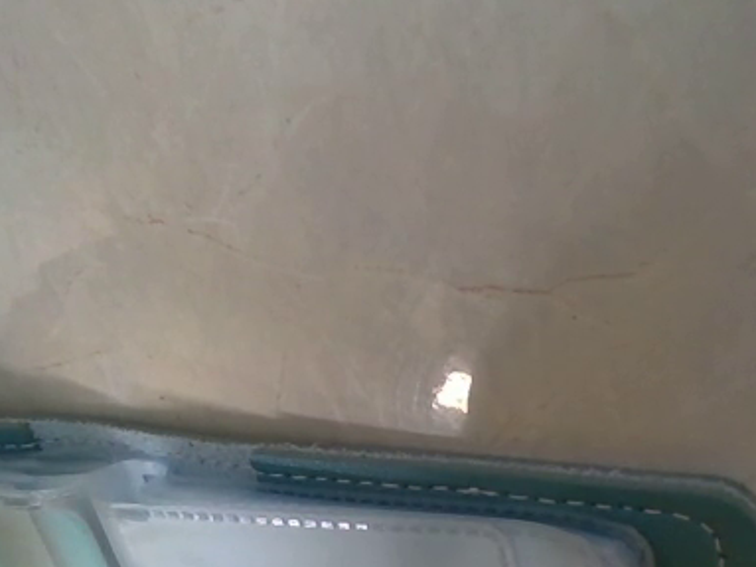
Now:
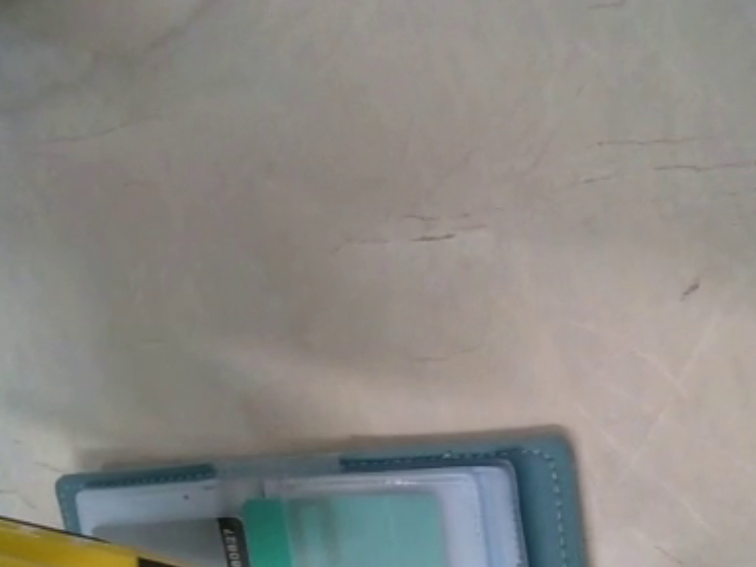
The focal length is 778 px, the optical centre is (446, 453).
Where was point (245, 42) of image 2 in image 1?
out of view
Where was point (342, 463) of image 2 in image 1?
[310, 487]
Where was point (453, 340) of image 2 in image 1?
[563, 248]
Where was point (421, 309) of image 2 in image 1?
[479, 160]
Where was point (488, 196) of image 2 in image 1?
out of view
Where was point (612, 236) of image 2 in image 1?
out of view
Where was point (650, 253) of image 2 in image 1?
out of view
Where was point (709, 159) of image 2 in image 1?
out of view
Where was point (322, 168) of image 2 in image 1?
out of view
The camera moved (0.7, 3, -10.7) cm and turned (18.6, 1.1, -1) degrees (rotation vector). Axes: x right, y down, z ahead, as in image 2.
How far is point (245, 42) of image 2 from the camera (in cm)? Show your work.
Match in image 1: out of view, so can't triangulate
Depth ≈ 18.1 cm
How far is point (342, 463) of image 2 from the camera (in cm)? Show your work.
Match in image 1: (310, 487)
Lens distortion: small
Without the rotation = (310, 487) rotated by (-18.6, -1.1, 1) degrees = (281, 751)
Disparity in y = 751 - 463 = 288 px
Pixels from centre = 751 - 453 = 298 px
Depth = (focal length × move down - pixels from centre × move ahead) / disparity = (778 × 3 - 298 × (-10.7)) / 288 = (2334 - (-3188.6)) / 288 = 5522.6 / 288 = 19.2 cm
